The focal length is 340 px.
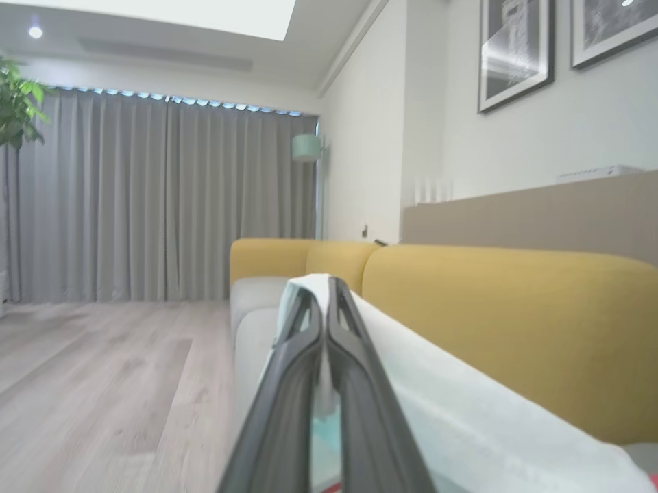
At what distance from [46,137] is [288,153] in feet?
7.396

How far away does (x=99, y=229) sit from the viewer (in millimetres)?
3101

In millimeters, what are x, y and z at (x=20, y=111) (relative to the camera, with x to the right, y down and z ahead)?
(-2247, -989, 2343)

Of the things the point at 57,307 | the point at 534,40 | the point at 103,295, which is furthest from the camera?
the point at 103,295

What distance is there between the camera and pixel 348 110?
282.1 cm

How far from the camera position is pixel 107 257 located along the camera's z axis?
122.89 inches

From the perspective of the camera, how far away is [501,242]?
124.3 cm

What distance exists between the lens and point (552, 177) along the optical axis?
4.256ft

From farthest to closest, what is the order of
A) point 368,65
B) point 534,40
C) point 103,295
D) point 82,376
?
point 103,295, point 368,65, point 82,376, point 534,40

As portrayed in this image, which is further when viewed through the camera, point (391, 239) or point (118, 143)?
point (118, 143)

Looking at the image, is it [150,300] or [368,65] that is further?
[150,300]

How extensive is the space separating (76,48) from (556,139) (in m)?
3.674

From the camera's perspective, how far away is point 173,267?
3303 mm

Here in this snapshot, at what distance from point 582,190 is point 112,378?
198.0 centimetres

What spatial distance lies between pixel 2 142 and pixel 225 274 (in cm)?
201.1

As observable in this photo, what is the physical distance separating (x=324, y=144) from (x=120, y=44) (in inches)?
77.71

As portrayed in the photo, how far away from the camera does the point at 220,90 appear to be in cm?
336.0

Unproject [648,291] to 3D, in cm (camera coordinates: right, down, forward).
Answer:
(64.4, 9.0, 65.8)

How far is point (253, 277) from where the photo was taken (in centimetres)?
283.7

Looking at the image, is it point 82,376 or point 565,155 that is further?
point 82,376

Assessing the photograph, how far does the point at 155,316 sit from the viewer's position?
2650 mm

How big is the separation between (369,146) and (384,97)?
1.092 feet

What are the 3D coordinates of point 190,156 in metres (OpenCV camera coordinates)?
(-1.383, -0.899, 3.340)
